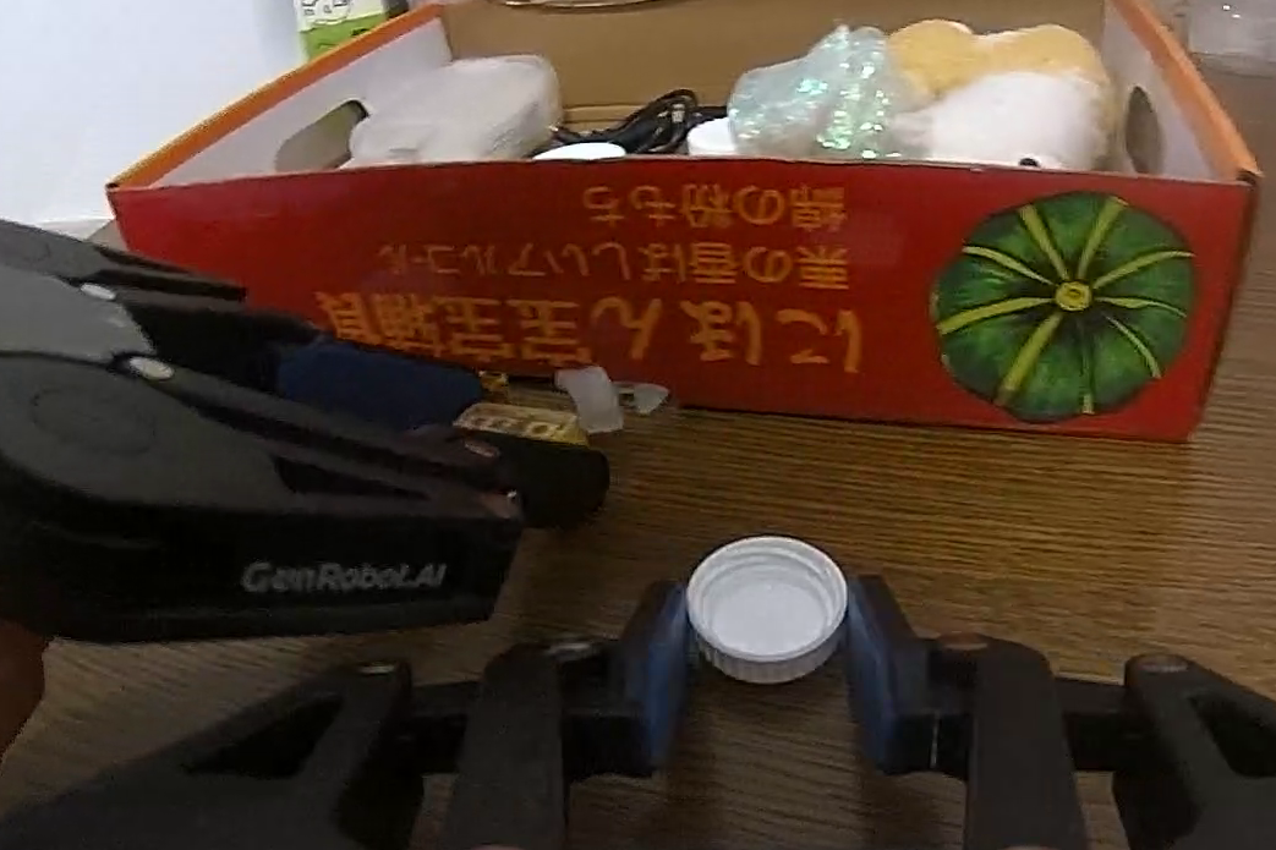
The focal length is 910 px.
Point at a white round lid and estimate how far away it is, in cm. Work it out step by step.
Pixel: (768, 602)
Opposite edges: (766, 536), (766, 681)
Size in pixels = 681 - 536 = 145 px
Physical size ≈ 2.5 cm
Depth = focal length · physical size / size in pixels = 910 · 2.5 / 145 = 15.7 cm
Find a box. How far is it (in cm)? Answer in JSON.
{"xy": [898, 292], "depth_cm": 19.8}
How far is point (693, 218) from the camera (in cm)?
19.6
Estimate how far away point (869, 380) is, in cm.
21.5
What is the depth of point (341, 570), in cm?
10.6
